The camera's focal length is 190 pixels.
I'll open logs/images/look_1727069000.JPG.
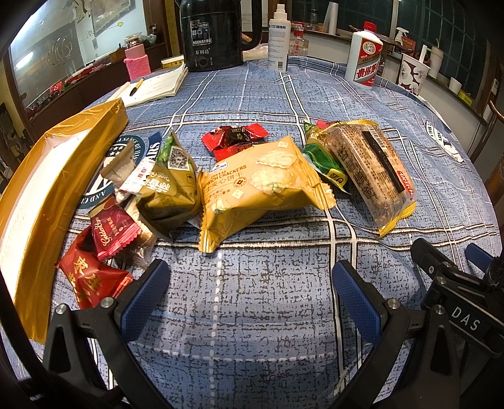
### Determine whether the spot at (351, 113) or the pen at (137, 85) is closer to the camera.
The spot at (351, 113).

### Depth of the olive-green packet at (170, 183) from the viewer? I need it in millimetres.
94mm.

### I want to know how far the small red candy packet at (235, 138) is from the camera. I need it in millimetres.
172mm.

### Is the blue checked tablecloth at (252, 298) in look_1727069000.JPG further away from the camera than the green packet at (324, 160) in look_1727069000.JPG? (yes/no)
No.

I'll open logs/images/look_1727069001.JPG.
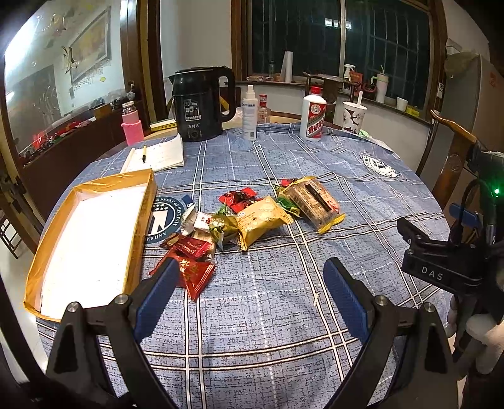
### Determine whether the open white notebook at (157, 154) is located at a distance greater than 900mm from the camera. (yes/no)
No.

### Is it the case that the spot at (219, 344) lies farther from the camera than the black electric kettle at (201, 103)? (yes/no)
No.

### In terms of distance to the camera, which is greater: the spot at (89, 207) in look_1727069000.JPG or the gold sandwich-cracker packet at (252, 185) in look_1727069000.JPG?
The spot at (89, 207) in look_1727069000.JPG.

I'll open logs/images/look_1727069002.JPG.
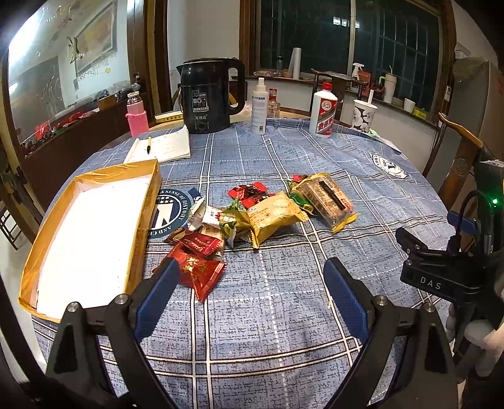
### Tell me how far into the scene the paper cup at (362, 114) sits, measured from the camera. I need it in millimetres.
522mm.

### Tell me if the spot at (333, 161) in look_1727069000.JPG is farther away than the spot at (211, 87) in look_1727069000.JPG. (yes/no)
No.

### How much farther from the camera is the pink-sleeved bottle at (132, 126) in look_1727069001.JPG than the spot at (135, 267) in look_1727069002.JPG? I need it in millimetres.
422mm.

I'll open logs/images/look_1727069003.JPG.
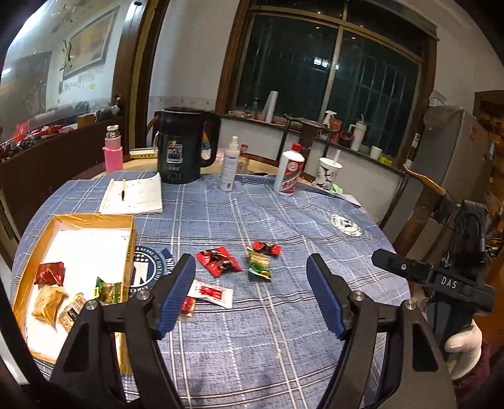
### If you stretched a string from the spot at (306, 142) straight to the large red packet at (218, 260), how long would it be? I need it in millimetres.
1377mm.

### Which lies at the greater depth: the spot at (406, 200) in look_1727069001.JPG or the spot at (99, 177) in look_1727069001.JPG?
The spot at (99, 177) in look_1727069001.JPG.

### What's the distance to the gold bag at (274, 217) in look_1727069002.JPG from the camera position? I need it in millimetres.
240mm.

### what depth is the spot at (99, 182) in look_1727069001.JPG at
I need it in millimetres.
337mm.

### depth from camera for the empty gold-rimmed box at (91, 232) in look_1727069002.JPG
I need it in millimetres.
242mm.

